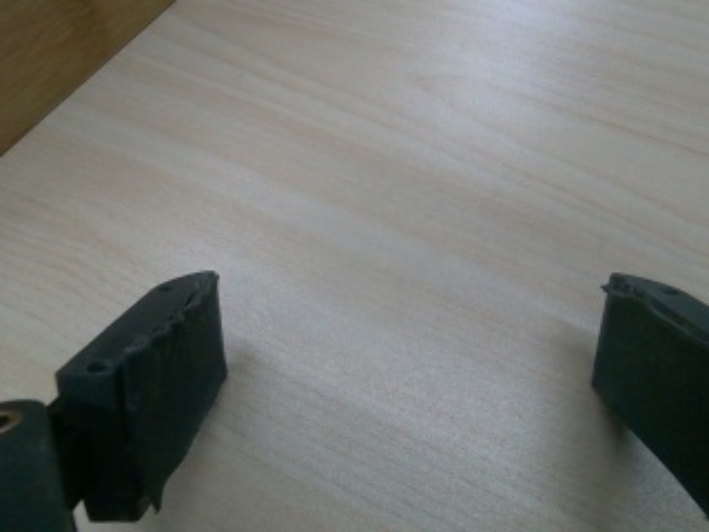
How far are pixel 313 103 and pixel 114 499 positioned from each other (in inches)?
4.47

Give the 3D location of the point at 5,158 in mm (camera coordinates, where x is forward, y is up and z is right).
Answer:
(133, 29, -96)

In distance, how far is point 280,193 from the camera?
0.127 m

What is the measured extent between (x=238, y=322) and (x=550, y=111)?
10.6 cm

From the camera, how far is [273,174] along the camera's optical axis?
5.13 inches

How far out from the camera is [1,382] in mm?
104

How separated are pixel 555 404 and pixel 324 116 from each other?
9.7 centimetres

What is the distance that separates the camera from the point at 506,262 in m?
0.116

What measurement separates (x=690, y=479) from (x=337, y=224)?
86 mm

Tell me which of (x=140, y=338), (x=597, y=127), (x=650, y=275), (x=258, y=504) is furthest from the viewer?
(x=597, y=127)

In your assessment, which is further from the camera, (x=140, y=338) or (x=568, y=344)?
(x=568, y=344)

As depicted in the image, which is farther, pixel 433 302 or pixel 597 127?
pixel 597 127

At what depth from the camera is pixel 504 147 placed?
134 millimetres

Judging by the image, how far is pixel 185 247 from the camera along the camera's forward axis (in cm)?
12.0

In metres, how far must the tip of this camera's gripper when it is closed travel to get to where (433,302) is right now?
0.007

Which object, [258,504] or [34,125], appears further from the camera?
[34,125]

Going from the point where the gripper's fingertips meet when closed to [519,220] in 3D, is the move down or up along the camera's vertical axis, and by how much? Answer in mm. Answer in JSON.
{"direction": "up", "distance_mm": 18}

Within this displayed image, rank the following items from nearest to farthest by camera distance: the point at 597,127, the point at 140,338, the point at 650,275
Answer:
the point at 140,338, the point at 650,275, the point at 597,127

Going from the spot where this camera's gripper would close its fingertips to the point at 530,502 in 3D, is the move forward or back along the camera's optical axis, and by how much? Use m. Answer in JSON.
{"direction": "back", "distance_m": 0.021}

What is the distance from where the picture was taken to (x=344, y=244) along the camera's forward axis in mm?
119

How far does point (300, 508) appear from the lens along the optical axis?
92mm

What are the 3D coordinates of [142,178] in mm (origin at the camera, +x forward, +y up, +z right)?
(130, 24, -57)

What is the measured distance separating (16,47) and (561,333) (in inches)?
6.02

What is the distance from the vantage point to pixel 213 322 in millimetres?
84

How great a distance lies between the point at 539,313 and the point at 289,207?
67 mm

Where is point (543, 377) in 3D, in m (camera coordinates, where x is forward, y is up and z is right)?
(0.103, -0.024, 0.041)

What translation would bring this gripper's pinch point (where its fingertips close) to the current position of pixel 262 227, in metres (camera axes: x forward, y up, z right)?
(0.010, 0.016, -0.034)
